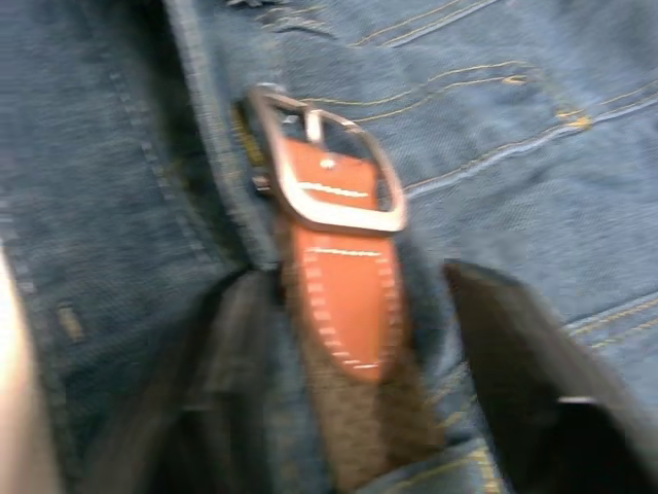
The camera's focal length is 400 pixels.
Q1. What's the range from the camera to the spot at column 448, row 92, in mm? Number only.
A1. 148

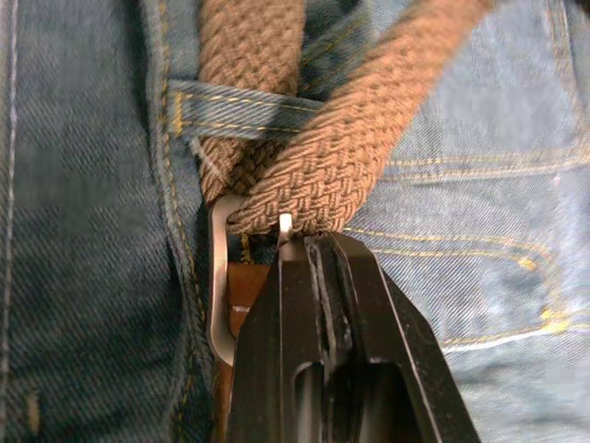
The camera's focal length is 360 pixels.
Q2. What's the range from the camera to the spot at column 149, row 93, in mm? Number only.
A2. 95

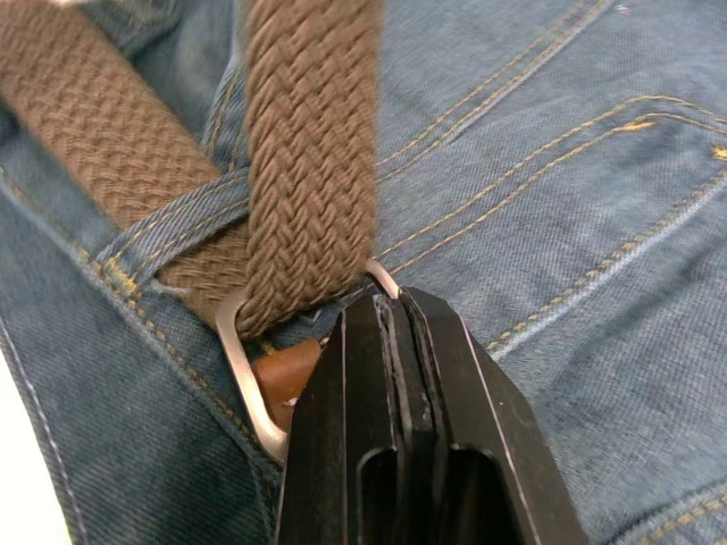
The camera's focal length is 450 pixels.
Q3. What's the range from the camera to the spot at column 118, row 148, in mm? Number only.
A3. 119

